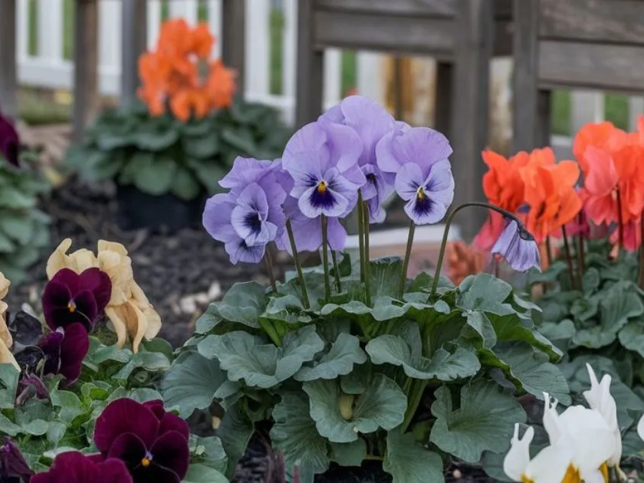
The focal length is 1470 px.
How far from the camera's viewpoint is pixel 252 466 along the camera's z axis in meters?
2.77

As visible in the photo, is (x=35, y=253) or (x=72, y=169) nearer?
(x=35, y=253)

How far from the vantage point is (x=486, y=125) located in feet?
16.4

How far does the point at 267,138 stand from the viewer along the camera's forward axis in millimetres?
6286

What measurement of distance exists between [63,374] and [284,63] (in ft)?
19.6

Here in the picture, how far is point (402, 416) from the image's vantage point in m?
2.24

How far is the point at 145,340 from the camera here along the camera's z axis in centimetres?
270

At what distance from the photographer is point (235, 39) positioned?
22.2 feet

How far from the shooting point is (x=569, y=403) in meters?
2.29

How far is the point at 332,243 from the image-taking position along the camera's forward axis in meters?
2.43

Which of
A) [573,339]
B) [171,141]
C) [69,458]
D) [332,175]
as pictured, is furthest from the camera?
[171,141]

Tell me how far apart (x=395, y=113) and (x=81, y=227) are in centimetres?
196

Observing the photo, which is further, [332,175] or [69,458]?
[332,175]

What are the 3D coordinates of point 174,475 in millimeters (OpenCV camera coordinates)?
(-206, 327, 2055)

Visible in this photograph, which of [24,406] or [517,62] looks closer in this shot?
[24,406]

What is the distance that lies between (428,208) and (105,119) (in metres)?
4.18

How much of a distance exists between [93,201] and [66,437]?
14.8ft

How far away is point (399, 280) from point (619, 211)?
2.09 feet

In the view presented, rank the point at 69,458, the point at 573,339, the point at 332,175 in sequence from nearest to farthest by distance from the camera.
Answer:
1. the point at 69,458
2. the point at 332,175
3. the point at 573,339

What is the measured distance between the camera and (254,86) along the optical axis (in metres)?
8.51

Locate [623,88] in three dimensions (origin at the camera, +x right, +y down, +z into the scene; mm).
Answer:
(898, -455, 4341)

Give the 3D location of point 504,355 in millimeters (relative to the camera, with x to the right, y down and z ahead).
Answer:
(302, 189, 2423)

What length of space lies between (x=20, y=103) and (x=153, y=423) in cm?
748
